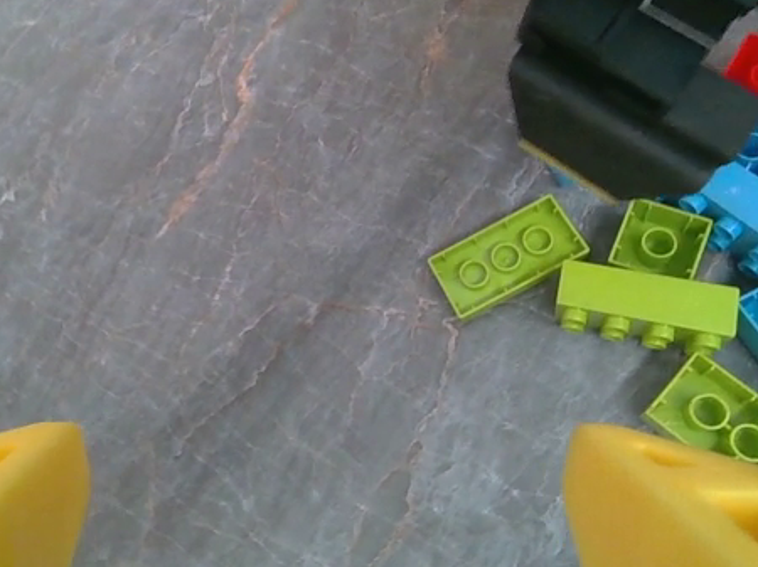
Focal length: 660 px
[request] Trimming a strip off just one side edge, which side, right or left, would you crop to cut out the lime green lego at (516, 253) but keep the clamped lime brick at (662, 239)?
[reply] Left.
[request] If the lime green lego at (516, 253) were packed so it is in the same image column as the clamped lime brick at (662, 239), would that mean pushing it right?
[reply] Yes.
